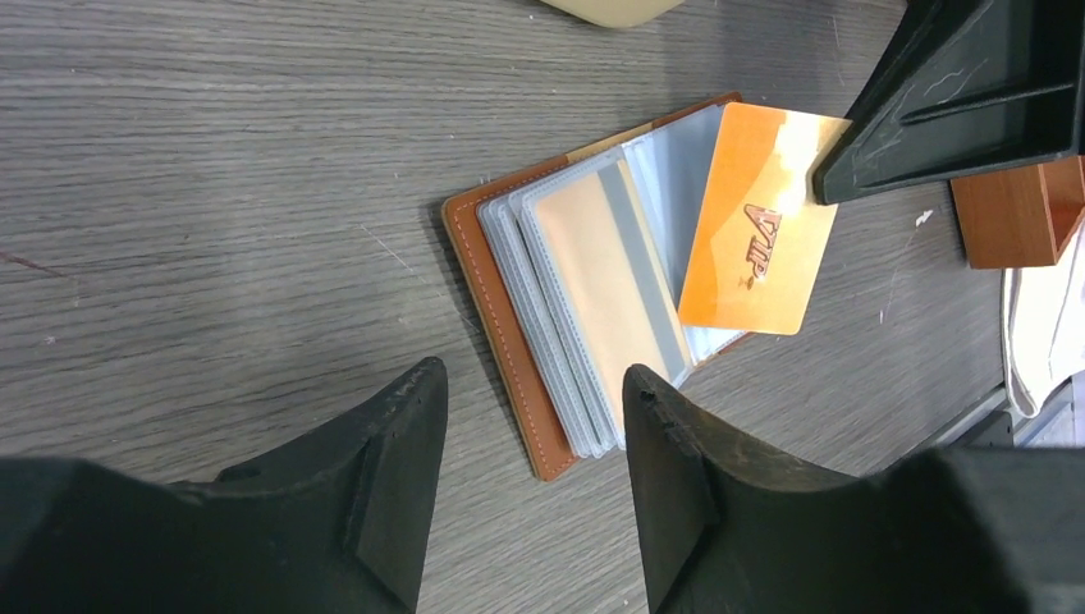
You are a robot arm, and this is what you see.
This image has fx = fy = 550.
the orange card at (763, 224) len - 81 millimeters.
